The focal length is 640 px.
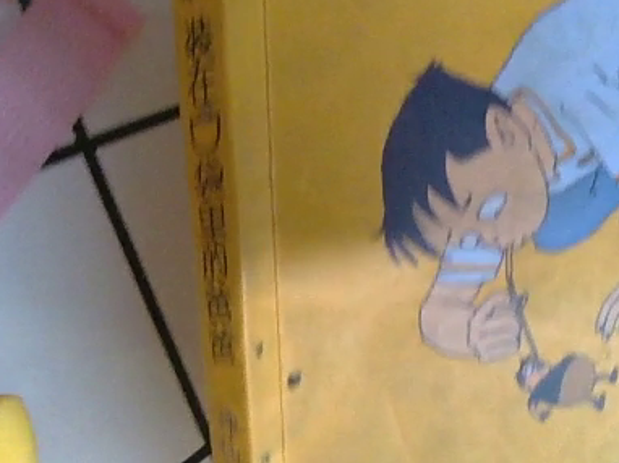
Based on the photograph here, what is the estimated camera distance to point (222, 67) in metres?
0.09

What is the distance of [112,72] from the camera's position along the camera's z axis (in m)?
0.18

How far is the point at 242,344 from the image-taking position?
108 millimetres

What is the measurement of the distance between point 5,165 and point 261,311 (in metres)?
0.09

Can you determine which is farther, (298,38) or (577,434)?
(577,434)

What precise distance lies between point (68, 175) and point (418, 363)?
107 millimetres

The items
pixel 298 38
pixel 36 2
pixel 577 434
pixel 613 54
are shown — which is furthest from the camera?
pixel 36 2

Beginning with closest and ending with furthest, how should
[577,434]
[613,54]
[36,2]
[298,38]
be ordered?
[298,38], [613,54], [577,434], [36,2]

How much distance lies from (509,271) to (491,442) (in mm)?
37

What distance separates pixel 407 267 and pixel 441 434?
37 mm

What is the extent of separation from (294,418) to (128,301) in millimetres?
86

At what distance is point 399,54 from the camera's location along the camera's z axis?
10.3cm

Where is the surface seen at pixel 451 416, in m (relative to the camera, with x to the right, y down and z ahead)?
(0.028, 0.037, 0.127)

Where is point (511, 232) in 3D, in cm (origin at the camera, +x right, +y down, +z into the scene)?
(3.8, 0.0, 11.9)

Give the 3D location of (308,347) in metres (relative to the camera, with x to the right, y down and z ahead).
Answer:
(0.000, 0.020, 0.112)

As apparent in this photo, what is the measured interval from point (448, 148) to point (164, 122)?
10.7 centimetres

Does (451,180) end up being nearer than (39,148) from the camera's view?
Yes

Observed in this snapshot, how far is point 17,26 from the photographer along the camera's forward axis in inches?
6.44

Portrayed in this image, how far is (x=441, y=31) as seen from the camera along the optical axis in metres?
0.10

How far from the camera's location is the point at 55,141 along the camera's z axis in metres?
0.17

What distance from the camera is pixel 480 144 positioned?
11.3 cm

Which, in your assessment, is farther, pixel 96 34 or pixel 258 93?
pixel 96 34

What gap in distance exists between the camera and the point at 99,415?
0.18 metres
